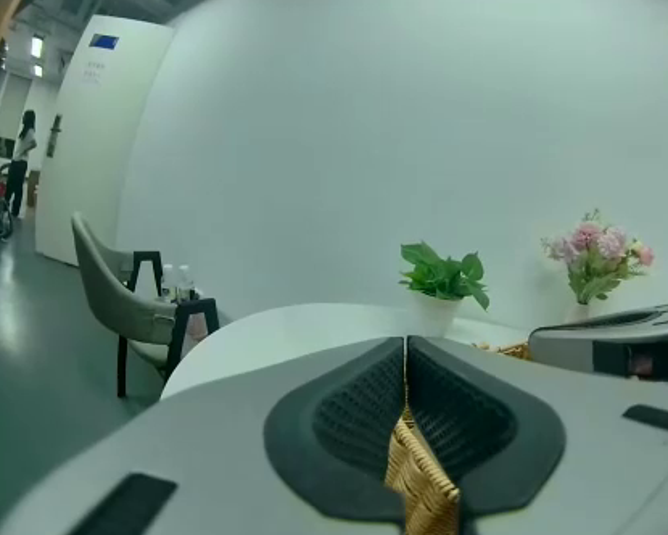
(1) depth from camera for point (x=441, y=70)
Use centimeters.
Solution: 54
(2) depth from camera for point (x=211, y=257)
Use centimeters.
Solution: 110
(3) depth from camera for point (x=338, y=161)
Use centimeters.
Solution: 74
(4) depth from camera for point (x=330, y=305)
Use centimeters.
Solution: 56
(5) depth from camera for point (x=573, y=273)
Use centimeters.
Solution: 36
